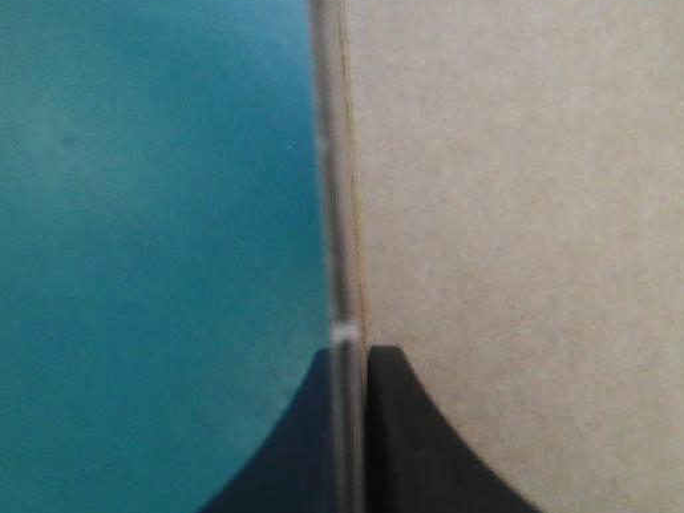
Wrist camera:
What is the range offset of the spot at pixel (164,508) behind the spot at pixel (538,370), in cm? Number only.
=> 4.2
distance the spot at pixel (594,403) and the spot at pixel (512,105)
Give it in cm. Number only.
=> 10.7
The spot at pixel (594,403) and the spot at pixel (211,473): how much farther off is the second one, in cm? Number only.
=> 3.6
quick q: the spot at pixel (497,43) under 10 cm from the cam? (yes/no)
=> No.
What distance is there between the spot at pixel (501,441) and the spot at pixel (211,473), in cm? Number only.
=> 11.4
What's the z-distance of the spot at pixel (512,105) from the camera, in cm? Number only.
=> 21.9
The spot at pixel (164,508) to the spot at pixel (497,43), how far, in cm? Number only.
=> 22.1
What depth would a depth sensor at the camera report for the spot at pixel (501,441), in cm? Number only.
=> 24.2
